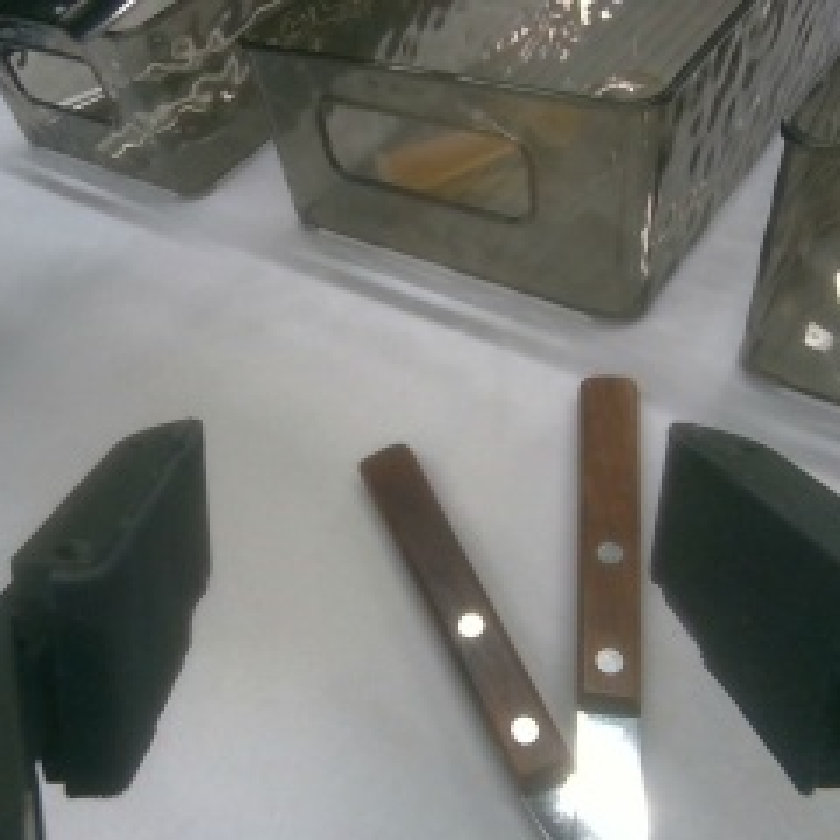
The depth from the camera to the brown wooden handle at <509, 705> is 165 millimeters.
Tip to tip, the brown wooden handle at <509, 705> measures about 95 millimeters.
